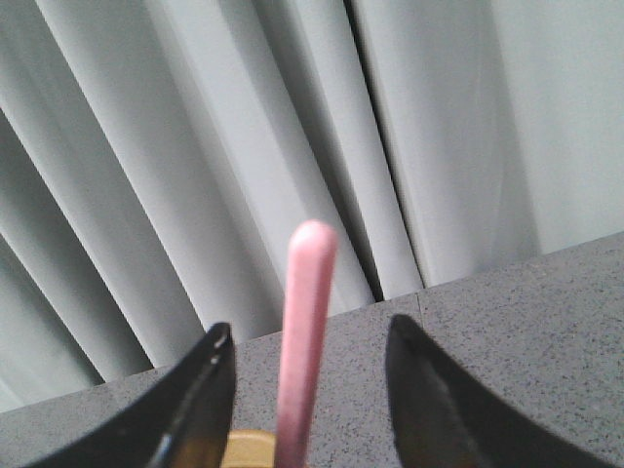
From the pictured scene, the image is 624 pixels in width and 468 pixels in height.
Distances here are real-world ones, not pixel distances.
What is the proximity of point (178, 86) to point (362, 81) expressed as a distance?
0.598 feet

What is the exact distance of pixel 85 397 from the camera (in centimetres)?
55.1

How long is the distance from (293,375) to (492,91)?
414 millimetres

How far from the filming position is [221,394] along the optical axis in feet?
0.308

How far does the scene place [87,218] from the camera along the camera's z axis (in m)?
0.503

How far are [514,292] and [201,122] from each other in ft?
1.087

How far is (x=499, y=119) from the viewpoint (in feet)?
1.461

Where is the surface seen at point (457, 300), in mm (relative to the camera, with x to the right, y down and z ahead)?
(134, 70, 434)

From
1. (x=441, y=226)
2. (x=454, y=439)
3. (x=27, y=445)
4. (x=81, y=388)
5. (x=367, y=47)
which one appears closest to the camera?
(x=454, y=439)

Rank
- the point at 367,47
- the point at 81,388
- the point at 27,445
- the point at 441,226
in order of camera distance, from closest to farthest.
1. the point at 367,47
2. the point at 441,226
3. the point at 27,445
4. the point at 81,388

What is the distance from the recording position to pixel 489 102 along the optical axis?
43.8cm

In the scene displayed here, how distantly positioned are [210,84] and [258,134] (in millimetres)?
62

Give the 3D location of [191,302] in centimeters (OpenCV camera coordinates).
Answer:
(-12.6, 8.6, 51.8)

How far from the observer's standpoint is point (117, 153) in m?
0.457

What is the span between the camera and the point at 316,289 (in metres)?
0.080

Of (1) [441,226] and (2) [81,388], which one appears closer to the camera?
(1) [441,226]

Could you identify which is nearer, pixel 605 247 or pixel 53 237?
pixel 605 247

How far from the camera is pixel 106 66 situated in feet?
1.436

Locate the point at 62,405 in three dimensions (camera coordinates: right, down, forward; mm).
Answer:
(-282, 209, 555)

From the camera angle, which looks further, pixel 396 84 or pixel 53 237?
pixel 53 237

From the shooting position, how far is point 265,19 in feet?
1.385

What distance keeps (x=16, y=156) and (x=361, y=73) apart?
1.199 ft

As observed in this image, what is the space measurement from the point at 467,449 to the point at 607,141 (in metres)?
0.443
